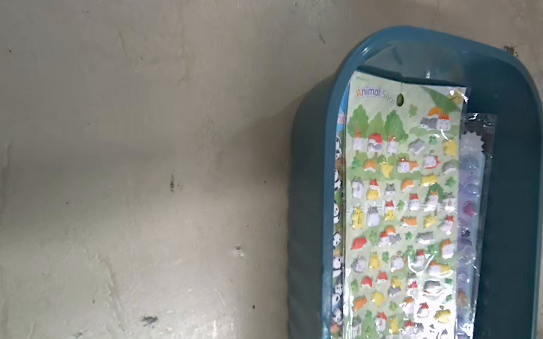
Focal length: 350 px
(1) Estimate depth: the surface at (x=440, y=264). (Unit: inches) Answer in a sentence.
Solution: The depth is 8.6 inches.
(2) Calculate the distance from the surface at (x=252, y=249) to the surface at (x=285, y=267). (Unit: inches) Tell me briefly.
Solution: Close to 1.0 inches.
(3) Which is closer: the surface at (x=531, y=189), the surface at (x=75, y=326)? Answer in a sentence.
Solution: That would be the surface at (x=75, y=326).
